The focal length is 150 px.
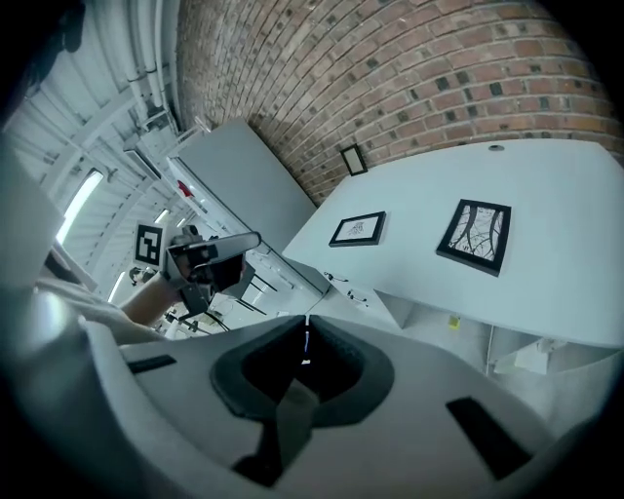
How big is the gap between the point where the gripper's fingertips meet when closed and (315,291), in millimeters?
1163

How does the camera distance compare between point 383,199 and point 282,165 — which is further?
point 282,165

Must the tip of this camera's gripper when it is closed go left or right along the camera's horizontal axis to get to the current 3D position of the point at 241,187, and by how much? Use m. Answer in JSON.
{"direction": "left", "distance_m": 0.415}

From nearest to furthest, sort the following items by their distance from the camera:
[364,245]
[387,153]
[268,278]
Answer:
1. [364,245]
2. [387,153]
3. [268,278]

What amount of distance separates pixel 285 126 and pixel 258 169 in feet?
1.047

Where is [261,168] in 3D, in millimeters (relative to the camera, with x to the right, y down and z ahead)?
(-321, -518, 890)

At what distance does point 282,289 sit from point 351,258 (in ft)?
5.157

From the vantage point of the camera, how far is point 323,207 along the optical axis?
0.716 metres

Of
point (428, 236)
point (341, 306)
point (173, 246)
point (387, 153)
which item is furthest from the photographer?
point (341, 306)

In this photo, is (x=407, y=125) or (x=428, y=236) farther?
(x=407, y=125)

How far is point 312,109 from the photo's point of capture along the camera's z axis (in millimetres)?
584

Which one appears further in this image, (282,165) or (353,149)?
(282,165)

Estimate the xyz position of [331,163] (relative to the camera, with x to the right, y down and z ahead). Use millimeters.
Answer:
(125, -497, 815)

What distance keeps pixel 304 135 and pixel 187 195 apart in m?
0.890

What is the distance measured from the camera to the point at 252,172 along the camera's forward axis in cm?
85.5

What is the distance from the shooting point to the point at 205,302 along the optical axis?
0.187 m

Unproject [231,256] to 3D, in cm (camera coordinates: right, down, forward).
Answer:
(-11.0, 1.5, 19.2)

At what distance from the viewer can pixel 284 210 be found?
1005mm

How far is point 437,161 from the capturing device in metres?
0.377

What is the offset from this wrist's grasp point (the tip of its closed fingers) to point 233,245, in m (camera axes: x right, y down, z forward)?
(-0.100, -0.054, 0.085)

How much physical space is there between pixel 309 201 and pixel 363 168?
0.528 metres

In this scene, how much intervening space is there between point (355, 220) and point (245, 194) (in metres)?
0.714

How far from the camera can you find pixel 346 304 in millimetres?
1094

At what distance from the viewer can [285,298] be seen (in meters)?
1.636

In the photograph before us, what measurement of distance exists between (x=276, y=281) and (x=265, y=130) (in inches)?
68.21

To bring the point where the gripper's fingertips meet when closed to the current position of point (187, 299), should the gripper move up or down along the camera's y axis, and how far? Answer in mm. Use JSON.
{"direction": "down", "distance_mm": 28}

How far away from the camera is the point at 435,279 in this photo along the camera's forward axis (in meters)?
0.199
